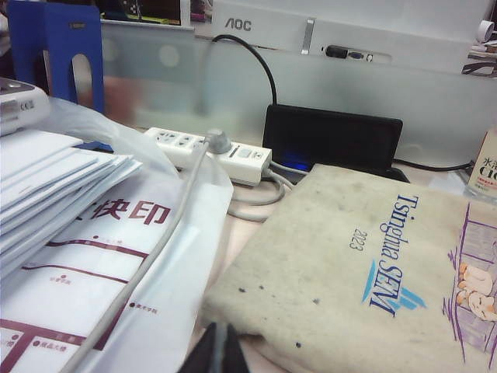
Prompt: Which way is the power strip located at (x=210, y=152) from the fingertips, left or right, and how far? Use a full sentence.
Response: To be in line with the power strip located at (x=210, y=152), the fingertips should slide 56 millimetres to the left.

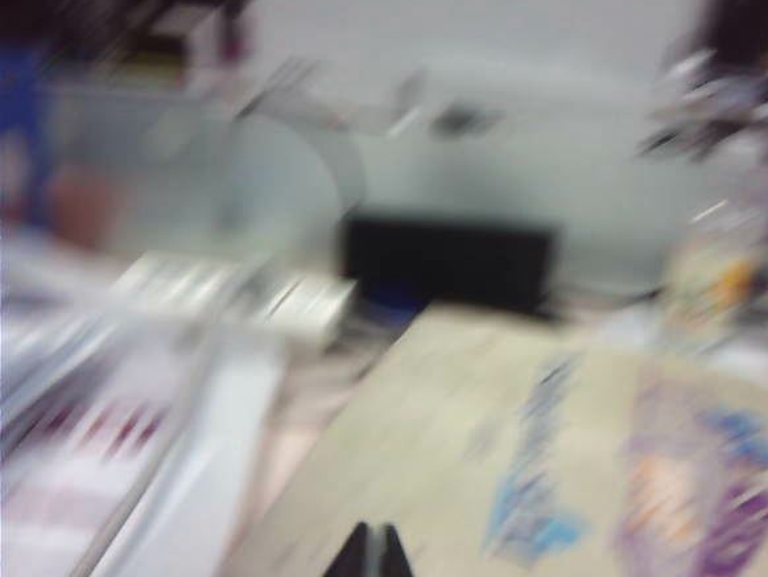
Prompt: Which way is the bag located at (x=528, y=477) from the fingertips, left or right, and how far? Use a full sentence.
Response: To be in line with the bag located at (x=528, y=477), the fingertips should slide 63 millimetres to the right.

